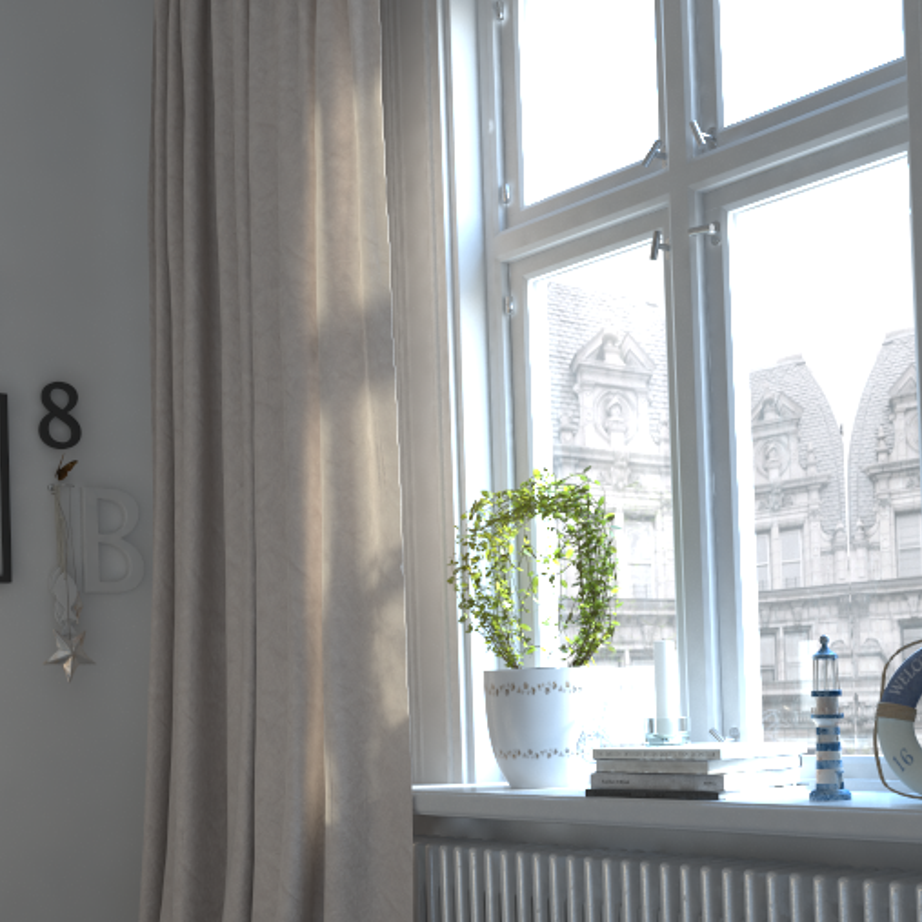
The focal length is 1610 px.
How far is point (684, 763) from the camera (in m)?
2.517
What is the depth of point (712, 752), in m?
2.518
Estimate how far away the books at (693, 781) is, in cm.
253.9
